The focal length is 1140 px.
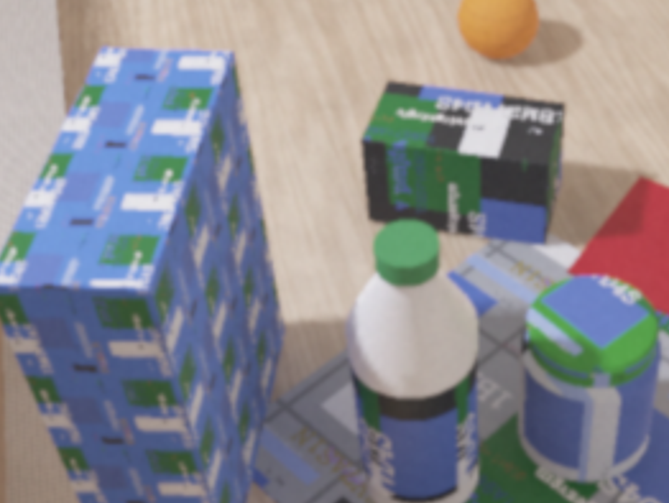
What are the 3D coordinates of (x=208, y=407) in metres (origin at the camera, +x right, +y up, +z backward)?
(-0.058, -0.073, -0.547)

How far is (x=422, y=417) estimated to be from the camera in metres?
0.546

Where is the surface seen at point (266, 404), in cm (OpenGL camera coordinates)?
(-3.8, -8.8, -67.1)

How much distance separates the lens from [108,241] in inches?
18.93

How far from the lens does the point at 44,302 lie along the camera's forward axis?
1.552 ft

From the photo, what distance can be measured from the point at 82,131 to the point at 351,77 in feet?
1.304

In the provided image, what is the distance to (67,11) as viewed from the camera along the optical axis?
1002 mm

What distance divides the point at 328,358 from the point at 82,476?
0.184m

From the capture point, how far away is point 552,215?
0.765 metres

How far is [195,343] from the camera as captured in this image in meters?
0.523

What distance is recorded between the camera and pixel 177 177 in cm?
50.6

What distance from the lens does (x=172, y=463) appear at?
54.2 cm

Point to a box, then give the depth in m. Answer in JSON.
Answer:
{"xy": [149, 305], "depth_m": 0.466}
